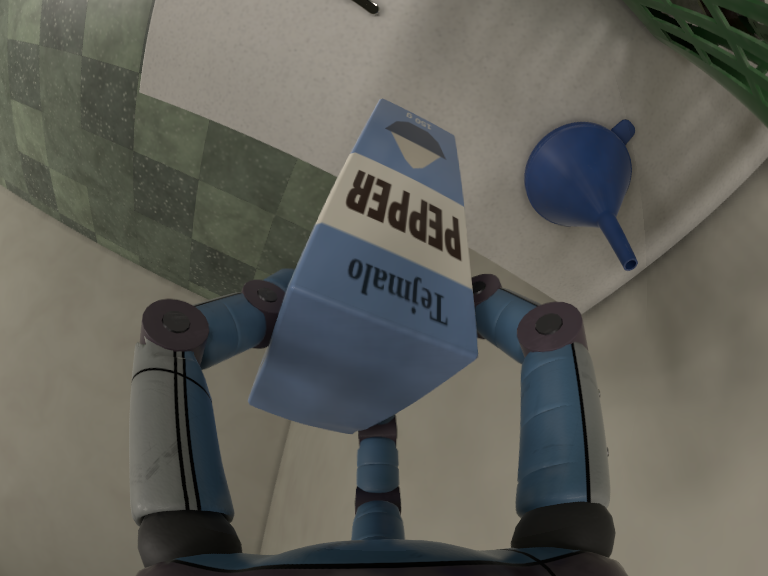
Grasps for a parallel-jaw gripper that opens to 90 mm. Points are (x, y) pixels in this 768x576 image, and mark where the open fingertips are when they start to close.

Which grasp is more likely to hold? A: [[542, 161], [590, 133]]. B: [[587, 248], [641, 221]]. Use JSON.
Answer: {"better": "B", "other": "slips"}

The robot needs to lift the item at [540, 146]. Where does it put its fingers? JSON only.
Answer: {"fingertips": [[583, 240], [640, 212]]}

